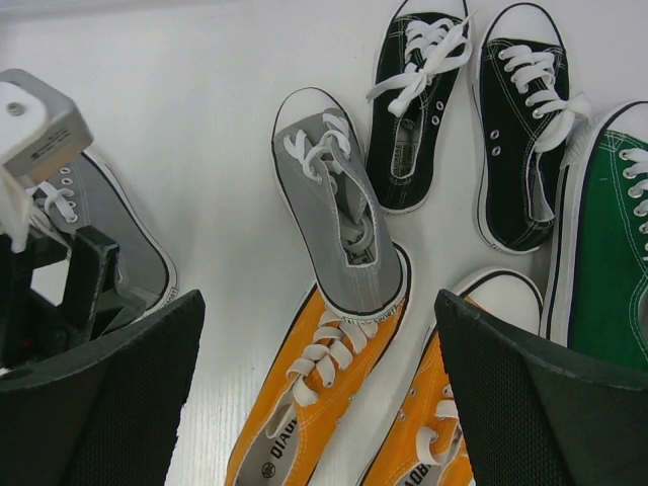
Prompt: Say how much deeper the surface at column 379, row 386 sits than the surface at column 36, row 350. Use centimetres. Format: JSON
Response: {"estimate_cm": 12.6}

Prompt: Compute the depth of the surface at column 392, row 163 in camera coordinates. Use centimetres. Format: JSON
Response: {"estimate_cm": 32.6}

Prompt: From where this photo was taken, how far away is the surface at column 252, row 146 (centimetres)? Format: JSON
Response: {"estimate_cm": 42.2}

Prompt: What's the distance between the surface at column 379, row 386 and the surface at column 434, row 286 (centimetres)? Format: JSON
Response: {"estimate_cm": 10.3}

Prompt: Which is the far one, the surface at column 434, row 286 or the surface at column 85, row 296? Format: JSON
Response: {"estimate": "surface at column 434, row 286"}

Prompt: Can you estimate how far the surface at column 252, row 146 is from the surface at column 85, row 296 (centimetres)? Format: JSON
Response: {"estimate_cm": 25.8}

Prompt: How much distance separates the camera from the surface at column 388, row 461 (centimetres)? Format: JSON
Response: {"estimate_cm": 28.6}

